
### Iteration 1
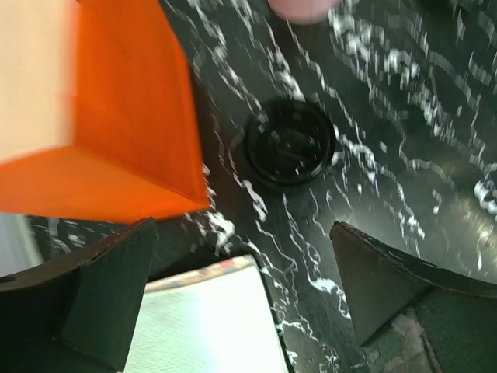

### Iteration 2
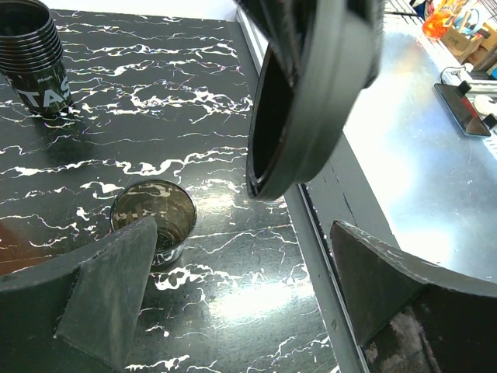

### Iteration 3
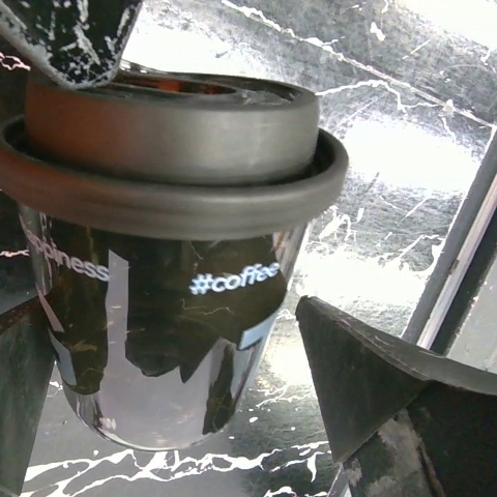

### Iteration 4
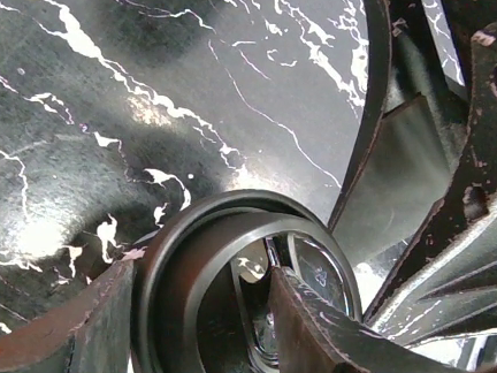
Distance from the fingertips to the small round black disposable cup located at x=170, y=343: 2.6 cm.
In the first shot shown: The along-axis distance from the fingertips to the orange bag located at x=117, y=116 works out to 5.4 cm.
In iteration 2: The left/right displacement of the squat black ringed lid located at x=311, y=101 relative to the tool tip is 2.0 cm right.
